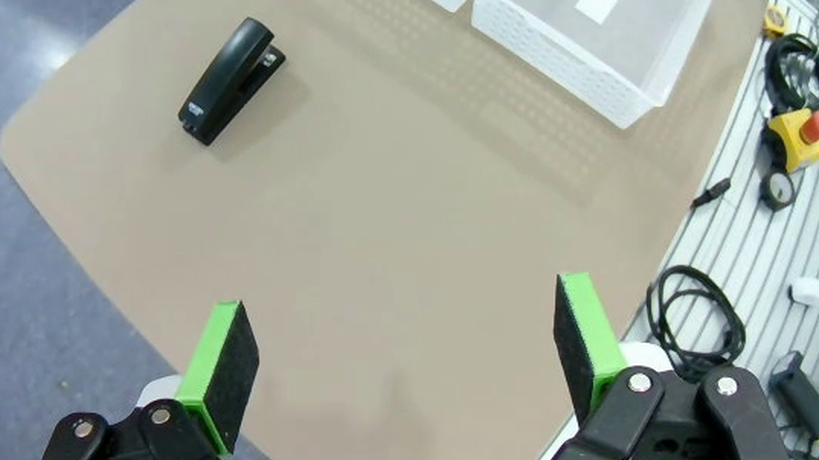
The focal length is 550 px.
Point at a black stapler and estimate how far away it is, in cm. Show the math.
Position in the image: (231, 79)
Edges: (188, 132), (270, 32)
Span in the image = sqrt((270 - 188)**2 + (132 - 32)**2) = 129 px
Real span ~ 11.7 cm
Depth = focal length * real span / span in the image = 550 * 11.7 / 129 = 49.9 cm
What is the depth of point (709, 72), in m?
0.542
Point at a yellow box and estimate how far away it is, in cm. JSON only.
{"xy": [795, 133], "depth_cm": 59.6}
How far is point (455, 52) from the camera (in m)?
0.548
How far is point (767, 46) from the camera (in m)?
0.724
